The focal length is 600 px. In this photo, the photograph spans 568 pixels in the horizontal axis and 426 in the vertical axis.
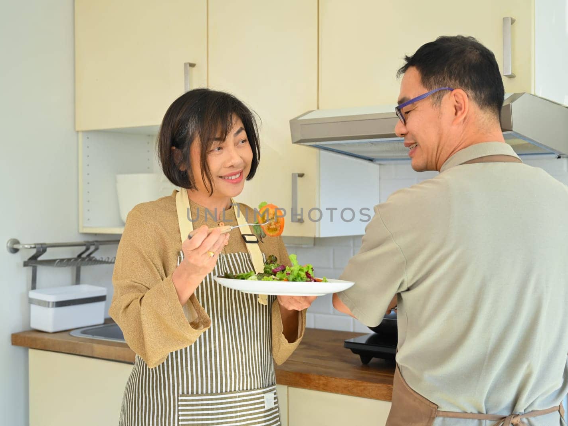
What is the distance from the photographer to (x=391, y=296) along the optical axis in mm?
1107

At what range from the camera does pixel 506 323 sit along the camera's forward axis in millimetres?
1037

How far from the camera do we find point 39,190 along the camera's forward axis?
246 centimetres

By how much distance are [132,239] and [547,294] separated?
865 mm

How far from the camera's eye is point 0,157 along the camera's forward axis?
230 cm

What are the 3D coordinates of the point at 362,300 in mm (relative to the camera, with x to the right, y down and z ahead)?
(150, 166, 1148)

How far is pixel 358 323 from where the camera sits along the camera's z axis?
7.82ft

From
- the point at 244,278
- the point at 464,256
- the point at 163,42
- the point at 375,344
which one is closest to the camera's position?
the point at 464,256

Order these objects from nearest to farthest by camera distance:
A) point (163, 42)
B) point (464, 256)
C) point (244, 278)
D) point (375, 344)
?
1. point (464, 256)
2. point (244, 278)
3. point (375, 344)
4. point (163, 42)

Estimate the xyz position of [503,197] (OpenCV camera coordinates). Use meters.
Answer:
(0.38, -0.03, 1.03)

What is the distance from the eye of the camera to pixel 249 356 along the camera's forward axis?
4.73 feet

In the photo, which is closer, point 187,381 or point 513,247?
point 513,247

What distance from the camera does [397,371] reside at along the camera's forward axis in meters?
1.22

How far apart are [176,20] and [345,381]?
1.47 meters

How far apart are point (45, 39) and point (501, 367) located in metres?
2.22

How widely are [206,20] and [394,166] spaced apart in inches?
35.3

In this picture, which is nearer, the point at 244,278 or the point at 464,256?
the point at 464,256

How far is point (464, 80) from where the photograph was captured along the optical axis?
116 cm

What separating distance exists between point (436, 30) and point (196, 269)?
1062 mm

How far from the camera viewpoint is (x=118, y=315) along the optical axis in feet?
4.24

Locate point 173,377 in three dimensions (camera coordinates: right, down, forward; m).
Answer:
(-0.26, 0.38, 1.39)

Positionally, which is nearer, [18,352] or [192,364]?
[192,364]

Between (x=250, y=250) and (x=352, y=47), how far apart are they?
784mm
